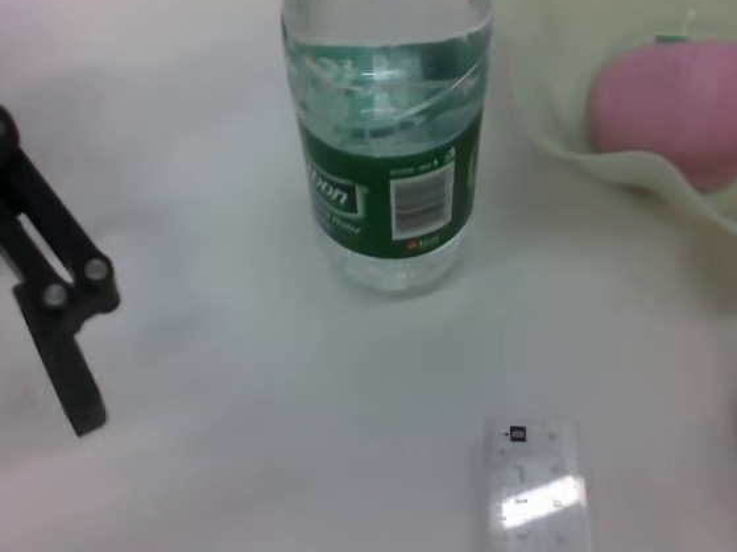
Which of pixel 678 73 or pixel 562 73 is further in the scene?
pixel 562 73

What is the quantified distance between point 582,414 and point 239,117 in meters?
0.188

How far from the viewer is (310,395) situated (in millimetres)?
275

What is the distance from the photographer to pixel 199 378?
28.1 centimetres

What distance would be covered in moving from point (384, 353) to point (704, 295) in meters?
0.118

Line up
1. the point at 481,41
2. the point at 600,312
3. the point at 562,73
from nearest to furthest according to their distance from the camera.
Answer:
the point at 481,41, the point at 600,312, the point at 562,73

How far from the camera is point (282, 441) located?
0.876 ft

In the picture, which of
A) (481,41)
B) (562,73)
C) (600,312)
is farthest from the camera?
(562,73)

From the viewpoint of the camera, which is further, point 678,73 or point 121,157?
point 121,157

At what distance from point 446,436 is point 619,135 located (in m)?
0.130

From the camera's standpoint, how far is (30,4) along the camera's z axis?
39.1 centimetres

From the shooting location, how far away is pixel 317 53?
210mm

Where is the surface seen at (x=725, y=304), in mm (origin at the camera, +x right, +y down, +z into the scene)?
(128, 10, 288)

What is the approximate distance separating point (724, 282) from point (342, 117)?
0.531 feet

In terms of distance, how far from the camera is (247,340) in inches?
11.34

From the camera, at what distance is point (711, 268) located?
0.296 m

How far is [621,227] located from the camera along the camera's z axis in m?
0.308

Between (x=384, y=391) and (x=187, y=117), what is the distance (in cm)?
15.5

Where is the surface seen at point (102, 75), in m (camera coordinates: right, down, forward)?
(-0.120, -0.091, 0.363)

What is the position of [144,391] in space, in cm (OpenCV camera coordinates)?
(-7.8, 4.0, 27.9)

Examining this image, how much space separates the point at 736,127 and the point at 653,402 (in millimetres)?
101

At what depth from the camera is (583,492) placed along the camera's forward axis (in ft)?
0.833

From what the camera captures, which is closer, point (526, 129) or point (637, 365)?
point (637, 365)
